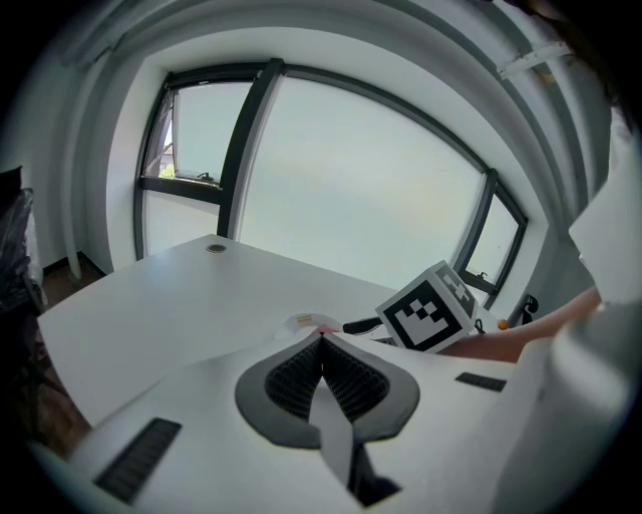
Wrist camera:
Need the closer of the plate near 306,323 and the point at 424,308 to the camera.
The point at 424,308
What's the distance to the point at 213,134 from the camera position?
75.2 cm
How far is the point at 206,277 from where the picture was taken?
30.3 cm
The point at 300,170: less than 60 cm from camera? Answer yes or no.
No
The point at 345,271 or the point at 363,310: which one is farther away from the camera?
The point at 345,271
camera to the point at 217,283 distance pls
30.0 cm
